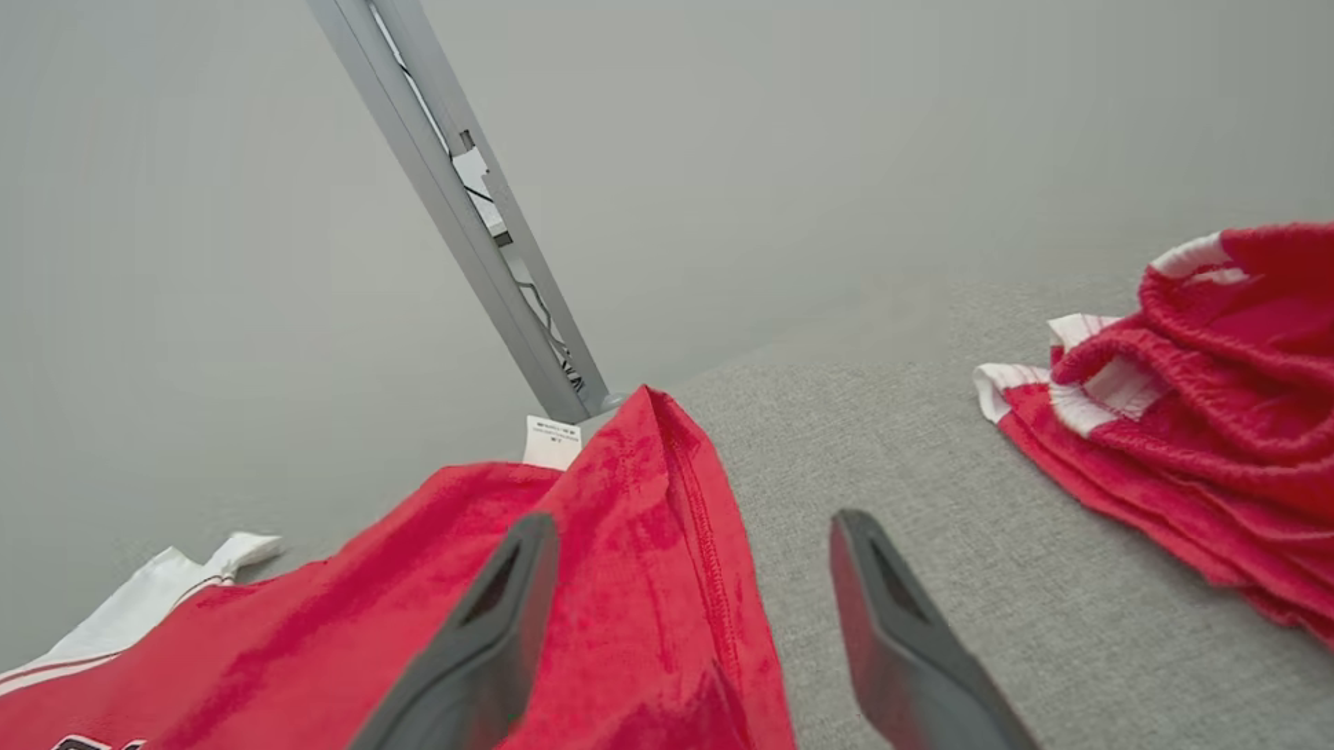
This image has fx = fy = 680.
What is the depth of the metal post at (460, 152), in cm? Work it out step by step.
True size: about 7.1 cm
Opposite edges: (410, 180), (488, 138)
Apparent size = sqrt((488 - 410)^2 + (180 - 138)^2) = 89 px
Depth = focal length * true size / apparent size = 680 * 7.1 / 89 = 54.2 cm
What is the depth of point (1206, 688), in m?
0.14
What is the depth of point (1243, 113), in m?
0.59
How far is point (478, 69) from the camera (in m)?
0.51
